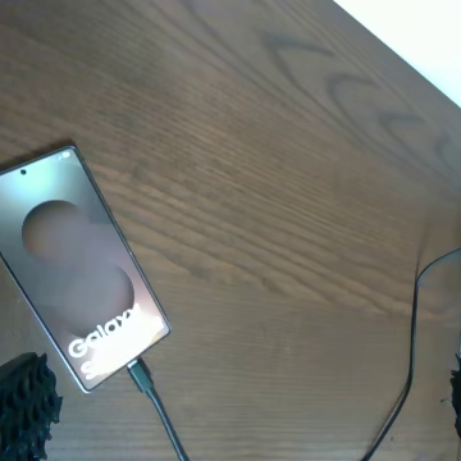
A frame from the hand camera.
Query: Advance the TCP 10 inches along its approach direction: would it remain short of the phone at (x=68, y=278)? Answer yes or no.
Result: No.
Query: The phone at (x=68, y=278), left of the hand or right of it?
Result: From what I can see, left.
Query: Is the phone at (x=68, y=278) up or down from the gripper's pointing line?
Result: Shift down.
